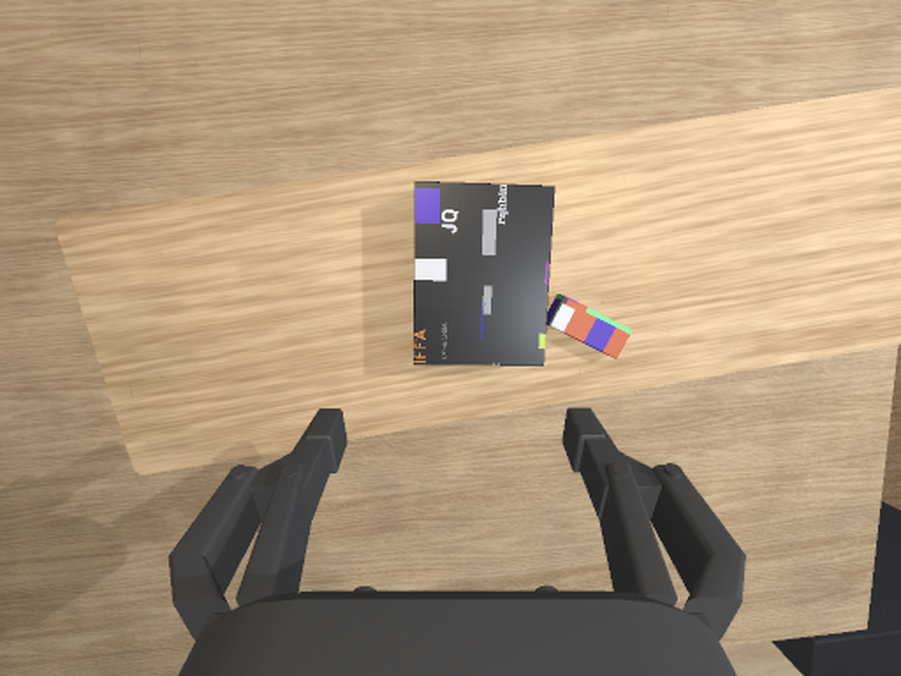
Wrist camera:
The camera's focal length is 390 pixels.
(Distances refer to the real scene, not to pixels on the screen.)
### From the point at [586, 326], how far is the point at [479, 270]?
10cm

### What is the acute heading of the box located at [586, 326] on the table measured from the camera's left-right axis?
26 degrees

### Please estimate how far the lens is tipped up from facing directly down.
10 degrees

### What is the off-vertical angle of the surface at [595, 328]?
90 degrees

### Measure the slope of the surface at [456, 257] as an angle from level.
0 degrees

